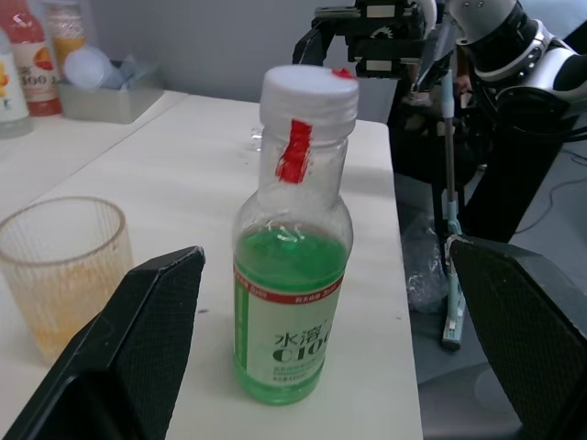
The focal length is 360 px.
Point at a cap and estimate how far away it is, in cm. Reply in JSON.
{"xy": [318, 96], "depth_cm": 13.4}
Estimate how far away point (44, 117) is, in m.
0.560
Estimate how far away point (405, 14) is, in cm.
25.4
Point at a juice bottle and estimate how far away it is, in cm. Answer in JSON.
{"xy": [294, 226], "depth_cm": 17.0}
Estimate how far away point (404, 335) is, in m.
0.283
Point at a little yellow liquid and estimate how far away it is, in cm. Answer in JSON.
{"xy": [318, 260], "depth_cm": 17.2}
